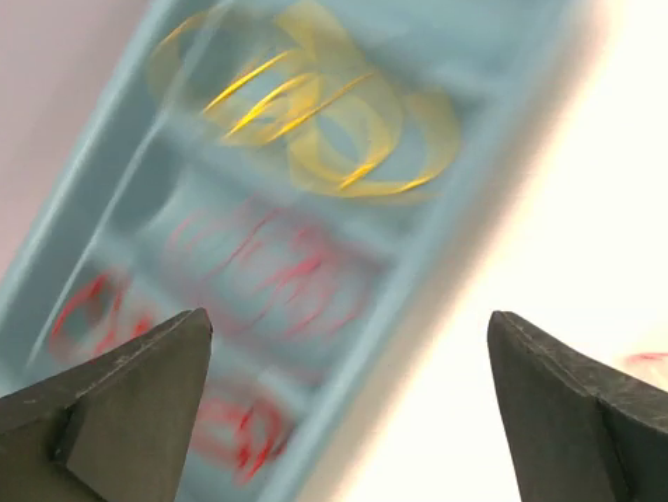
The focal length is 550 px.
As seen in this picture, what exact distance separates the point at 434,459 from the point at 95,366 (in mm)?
316

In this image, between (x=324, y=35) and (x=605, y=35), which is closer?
(x=605, y=35)

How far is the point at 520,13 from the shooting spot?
15.10 inches

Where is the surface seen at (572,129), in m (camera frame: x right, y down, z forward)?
(0.166, -0.085, 0.373)

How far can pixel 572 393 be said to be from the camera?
89mm

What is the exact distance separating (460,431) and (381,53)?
29.1cm

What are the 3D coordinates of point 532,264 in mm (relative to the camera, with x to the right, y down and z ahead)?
(137, 9, 368)

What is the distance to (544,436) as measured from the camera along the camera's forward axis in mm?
104

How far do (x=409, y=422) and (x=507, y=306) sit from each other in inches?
4.24

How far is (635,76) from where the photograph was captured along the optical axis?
36.1 centimetres

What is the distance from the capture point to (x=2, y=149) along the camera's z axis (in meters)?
0.470

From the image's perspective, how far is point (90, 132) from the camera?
1.443 feet

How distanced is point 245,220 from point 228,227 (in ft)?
0.062

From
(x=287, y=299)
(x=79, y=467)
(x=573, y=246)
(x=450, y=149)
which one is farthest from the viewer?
(x=287, y=299)

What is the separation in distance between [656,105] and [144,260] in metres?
0.415

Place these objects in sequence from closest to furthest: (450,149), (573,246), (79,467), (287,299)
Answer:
(79,467)
(573,246)
(450,149)
(287,299)

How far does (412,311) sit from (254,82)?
240 millimetres

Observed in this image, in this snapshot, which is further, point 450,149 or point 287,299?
point 287,299

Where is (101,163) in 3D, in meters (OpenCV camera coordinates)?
(-0.186, -0.070, 0.451)

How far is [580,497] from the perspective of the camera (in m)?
0.086

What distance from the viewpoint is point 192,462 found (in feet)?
1.436

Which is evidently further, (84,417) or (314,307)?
(314,307)

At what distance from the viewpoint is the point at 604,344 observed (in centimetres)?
34.0
